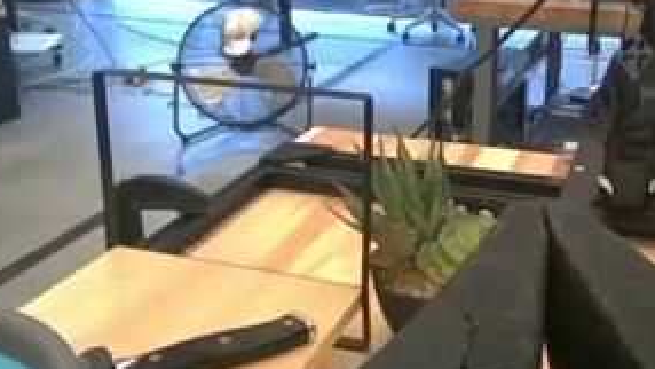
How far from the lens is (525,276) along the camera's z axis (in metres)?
0.077

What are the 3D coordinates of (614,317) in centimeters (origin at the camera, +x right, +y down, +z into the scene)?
(2.7, 1.3, 6.7)

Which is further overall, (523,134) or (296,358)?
(523,134)

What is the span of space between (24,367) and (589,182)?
1.734 ft

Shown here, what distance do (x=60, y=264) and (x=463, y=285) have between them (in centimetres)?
250.1

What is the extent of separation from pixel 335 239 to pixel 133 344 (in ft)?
0.787

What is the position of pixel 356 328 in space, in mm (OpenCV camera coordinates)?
(22, 99, 534)

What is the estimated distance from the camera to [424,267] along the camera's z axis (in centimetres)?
50.0

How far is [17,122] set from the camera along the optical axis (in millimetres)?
3689

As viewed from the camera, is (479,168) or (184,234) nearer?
(184,234)

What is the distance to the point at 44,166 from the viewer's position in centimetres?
319.5

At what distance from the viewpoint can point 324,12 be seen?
15.210 ft

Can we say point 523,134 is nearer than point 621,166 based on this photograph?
No

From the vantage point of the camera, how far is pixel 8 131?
358.9 cm

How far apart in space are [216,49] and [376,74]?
0.892 m

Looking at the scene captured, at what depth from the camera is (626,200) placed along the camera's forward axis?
649 millimetres

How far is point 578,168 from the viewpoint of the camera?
2.416 ft

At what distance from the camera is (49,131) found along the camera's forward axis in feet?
11.727

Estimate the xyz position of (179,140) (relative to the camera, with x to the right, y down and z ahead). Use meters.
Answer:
(-0.617, -0.196, 3.400)

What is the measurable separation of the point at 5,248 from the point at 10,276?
0.678 ft

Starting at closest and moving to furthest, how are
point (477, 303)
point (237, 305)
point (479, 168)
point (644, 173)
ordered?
point (477, 303), point (237, 305), point (644, 173), point (479, 168)

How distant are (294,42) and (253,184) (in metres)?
2.748

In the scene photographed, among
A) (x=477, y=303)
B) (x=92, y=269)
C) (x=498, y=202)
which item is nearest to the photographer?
(x=477, y=303)
